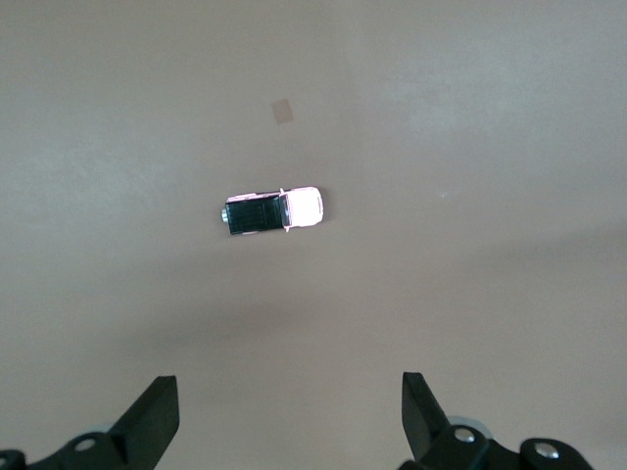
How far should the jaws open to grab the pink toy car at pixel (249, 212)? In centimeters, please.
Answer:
4.7
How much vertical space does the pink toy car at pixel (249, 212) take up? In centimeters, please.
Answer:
3.3
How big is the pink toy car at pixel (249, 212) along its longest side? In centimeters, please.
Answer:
13.4
